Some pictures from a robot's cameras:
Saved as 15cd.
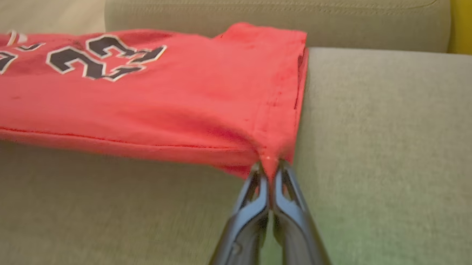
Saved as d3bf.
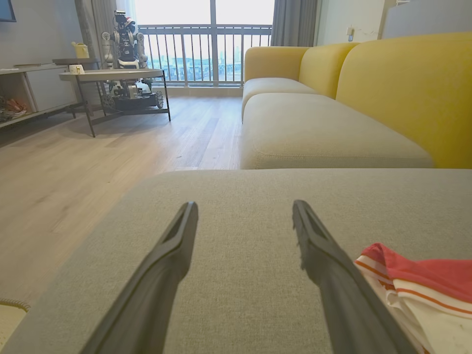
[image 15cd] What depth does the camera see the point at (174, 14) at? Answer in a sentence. The range from the camera to the point at (174, 14) is 44.7 centimetres.
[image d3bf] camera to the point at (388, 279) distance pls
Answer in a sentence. From where the picture was taken, the point at (388, 279) is about 21.7 centimetres away.
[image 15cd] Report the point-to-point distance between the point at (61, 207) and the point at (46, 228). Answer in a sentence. The estimated distance from the point at (46, 228) to the point at (61, 207) is 1.4 centimetres.
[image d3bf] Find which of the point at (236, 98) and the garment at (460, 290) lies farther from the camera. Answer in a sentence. Of the point at (236, 98) and the garment at (460, 290), the one with the larger depth is the point at (236, 98).
